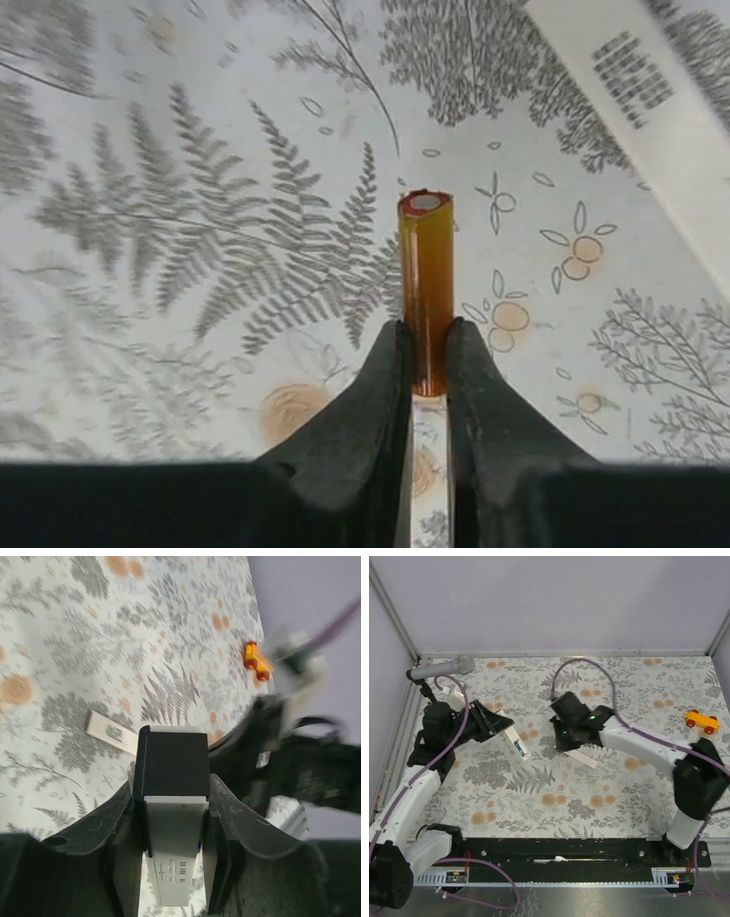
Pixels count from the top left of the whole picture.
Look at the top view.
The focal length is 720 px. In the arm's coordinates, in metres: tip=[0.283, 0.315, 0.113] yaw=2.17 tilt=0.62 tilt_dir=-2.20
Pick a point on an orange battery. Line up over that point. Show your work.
Orange battery: pixel (425, 280)
Where the gripper would land: (504, 218)
Offset right in the image ≈ -0.002 m
Offset up in the image ≈ 0.012 m, ignoring height (the point only appears below the landing spot because of the viewpoint)
Image right, in the arm's axes = (cos(yaw), sin(yaw)) = (cos(2.17), sin(2.17)) = (-0.564, 0.826)
Image up, in the arm's axes = (-sin(yaw), cos(yaw)) = (-0.826, -0.564)
Move = offset right × image right + offset up × image up = -0.002 × (-0.564, 0.826) + 0.012 × (-0.826, -0.564) = (-0.009, -0.008) m
Goal = tip + move = (0.283, 0.315) + (-0.009, -0.008) = (0.274, 0.307) m
Distance to move = √((-0.009)² + (-0.008)²) = 0.012 m
Lined up already (within 0.02 m)? 0.012 < 0.02, so yes
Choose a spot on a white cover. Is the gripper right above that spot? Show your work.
White cover: pixel (692, 164)
Where the gripper would land: (504, 218)
Offset right in the image ≈ 0.058 m
Offset up in the image ≈ 0.022 m
Image right, in the arm's axes = (cos(yaw), sin(yaw)) = (cos(2.17), sin(2.17)) = (-0.564, 0.826)
Image up, in the arm's axes = (-sin(yaw), cos(yaw)) = (-0.826, -0.564)
Move = offset right × image right + offset up × image up = 0.058 × (-0.564, 0.826) + 0.022 × (-0.826, -0.564) = (-0.051, 0.036) m
Goal = tip + move = (0.283, 0.315) + (-0.051, 0.036) = (0.232, 0.351) m
Distance to move = √((-0.051)² + 0.036²) = 0.062 m
Lined up (within 0.02 m)? 0.062 ≥ 0.02, so no
